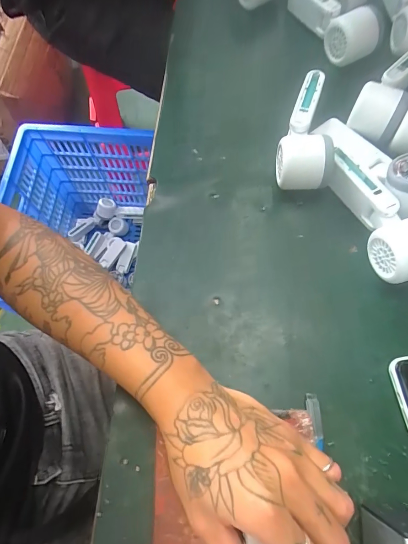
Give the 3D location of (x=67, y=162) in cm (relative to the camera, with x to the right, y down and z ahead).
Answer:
(-39.8, -32.1, 100.1)

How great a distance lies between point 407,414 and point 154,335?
243 mm

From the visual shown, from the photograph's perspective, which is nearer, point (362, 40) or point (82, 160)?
point (362, 40)

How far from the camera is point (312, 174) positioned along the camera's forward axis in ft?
1.281

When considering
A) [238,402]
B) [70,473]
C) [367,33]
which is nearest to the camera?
[238,402]

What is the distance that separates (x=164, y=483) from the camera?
0.896ft

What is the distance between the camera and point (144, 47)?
2.123 ft

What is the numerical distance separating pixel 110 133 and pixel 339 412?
815 mm

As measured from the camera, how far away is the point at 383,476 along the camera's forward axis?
0.302 metres

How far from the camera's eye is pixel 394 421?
1.042ft

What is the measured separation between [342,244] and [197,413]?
9.96 inches

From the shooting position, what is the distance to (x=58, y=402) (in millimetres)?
446

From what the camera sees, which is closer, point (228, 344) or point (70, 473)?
point (228, 344)

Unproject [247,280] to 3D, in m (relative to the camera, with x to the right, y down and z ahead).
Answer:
(0.048, 0.009, 0.377)

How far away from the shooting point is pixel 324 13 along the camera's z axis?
0.468m

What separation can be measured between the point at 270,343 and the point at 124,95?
4.420 feet

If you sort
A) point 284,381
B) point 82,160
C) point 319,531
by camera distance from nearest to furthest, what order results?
point 319,531 → point 284,381 → point 82,160

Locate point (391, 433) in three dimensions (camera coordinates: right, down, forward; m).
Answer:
(0.173, 0.148, 0.314)

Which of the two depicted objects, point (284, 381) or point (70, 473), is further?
point (70, 473)

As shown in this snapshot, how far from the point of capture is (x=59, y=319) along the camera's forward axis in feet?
0.947

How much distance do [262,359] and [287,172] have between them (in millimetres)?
211

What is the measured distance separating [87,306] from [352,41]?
0.480 meters

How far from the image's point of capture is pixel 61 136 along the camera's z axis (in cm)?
89.9
